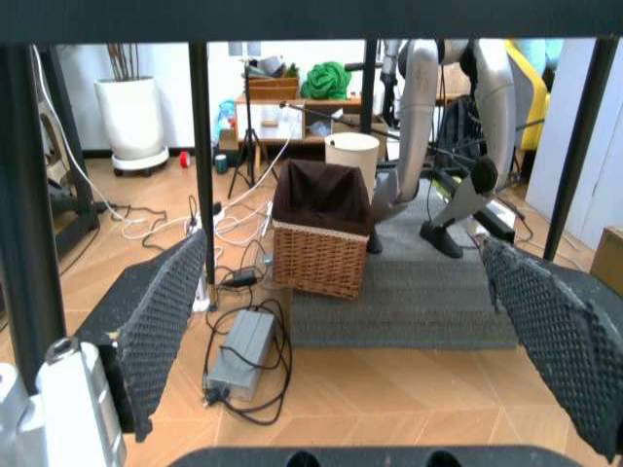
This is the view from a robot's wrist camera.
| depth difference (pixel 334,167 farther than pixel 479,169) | 0.8 ft |
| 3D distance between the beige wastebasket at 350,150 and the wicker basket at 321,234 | 1.5 ft |
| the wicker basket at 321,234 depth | 3.2 ft |
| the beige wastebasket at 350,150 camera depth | 4.3 ft |
